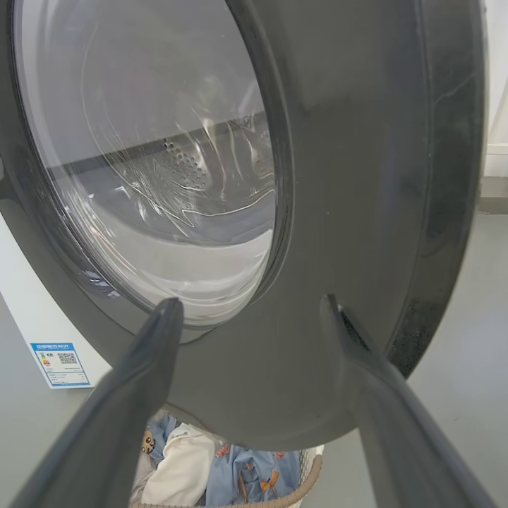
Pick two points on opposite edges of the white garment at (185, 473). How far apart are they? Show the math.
Real size ≈ 6.3 cm
Endpoints: (160, 461), (206, 483)
Apparent size = √((206 - 160)² + (483 - 461)²) = 51 px
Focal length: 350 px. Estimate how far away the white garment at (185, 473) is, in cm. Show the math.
Distance from the camera = focal length · real size / apparent size = 350 · 6.3 / 51 = 43.2 cm
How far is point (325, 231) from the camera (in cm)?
14.1
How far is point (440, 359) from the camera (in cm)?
69.3
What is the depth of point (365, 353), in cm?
8.2
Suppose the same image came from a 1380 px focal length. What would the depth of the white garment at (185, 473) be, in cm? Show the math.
Distance from the camera = focal length · real size / apparent size = 1380 · 6.3 / 51 = 170.5 cm
